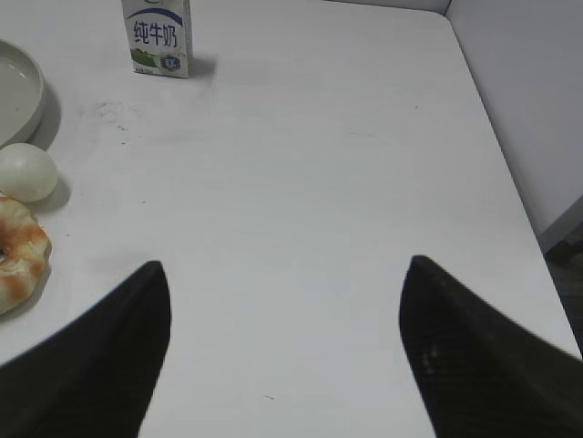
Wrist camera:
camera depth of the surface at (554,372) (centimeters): 6.9
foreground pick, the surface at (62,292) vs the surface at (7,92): surface at (62,292)
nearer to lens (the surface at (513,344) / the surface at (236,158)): surface at (513,344)
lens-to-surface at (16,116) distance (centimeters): 45.2
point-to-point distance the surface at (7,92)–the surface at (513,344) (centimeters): 53.4
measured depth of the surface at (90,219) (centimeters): 39.2
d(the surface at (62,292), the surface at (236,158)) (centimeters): 19.3
